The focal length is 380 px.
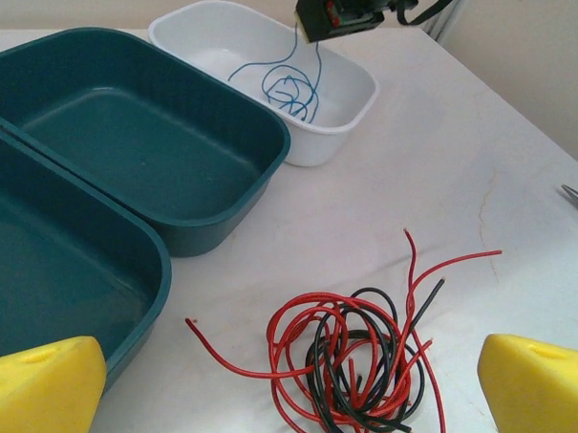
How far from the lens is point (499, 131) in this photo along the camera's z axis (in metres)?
0.566

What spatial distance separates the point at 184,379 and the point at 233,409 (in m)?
0.038

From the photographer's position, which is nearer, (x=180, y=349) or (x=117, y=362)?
(x=117, y=362)

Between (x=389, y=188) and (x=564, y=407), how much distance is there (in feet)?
1.200

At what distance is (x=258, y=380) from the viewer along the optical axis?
10.23 inches

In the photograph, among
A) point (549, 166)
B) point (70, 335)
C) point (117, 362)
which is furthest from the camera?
point (549, 166)

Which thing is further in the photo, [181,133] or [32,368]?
[181,133]

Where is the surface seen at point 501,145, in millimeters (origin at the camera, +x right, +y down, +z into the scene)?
(306, -102, 541)

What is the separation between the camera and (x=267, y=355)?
0.898 ft

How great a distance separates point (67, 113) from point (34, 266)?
0.568ft

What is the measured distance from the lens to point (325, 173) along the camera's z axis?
40.9 centimetres

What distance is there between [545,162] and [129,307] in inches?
22.70

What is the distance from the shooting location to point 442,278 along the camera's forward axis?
0.359 meters

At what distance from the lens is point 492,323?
1.123ft

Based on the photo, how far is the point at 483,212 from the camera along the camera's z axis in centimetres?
43.7

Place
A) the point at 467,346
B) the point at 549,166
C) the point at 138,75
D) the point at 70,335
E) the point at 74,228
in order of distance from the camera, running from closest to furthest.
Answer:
the point at 70,335 < the point at 74,228 < the point at 467,346 < the point at 138,75 < the point at 549,166

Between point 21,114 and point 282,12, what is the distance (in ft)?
1.385

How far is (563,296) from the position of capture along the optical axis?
0.385 meters

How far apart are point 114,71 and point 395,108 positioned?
14.29 inches

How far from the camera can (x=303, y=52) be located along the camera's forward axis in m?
0.469

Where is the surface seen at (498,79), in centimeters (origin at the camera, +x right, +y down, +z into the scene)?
(39.4, -25.8, 70.6)

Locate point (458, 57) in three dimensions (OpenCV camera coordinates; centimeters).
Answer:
(34.4, -32.3, 76.2)
